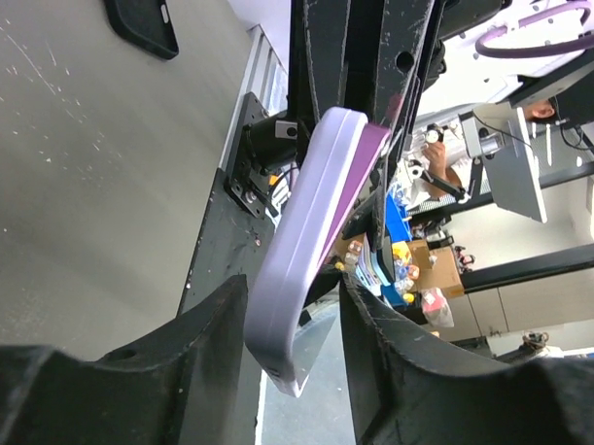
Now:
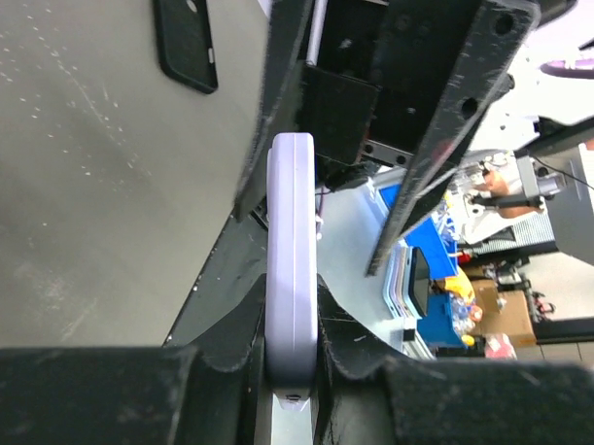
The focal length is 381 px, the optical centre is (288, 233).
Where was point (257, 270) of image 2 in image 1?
[245, 256]
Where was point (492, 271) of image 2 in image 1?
[421, 231]
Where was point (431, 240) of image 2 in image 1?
[388, 206]
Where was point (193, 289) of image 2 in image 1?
[187, 286]
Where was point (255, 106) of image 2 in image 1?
[215, 74]
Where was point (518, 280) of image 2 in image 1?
[443, 237]
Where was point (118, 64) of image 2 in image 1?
[61, 20]
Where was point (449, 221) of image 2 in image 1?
[398, 186]
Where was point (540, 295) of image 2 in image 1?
[461, 249]
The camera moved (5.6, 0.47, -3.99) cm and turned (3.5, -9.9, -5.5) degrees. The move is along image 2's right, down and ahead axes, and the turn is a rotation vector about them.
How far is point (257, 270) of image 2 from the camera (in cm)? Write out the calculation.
Same point in image 1: (245, 256)
Lens distortion: small
Corrected for the turn = (245, 256) rotated by (-3.5, 9.9, 5.5) degrees = (308, 278)
Parallax in x = 308 - 257 = 51 px
Pixels from centre = 308 - 288 = 20 px
Depth = (focal length * move right - pixels from centre * move ahead) / parallax = (381 * 5.6 - 20 * (-3.99)) / 51 = (2133.6 - (-79.8)) / 51 = 2213.4 / 51 = 43.4 cm
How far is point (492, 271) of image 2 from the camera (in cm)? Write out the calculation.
Same point in image 1: (421, 231)
Lens distortion: small
Corrected for the turn = (421, 231) rotated by (-3.5, 9.9, 5.5) degrees = (499, 272)
Parallax in x = 499 - 492 = 7 px, too small to triangulate
Depth by eye ≈ 581.4 cm
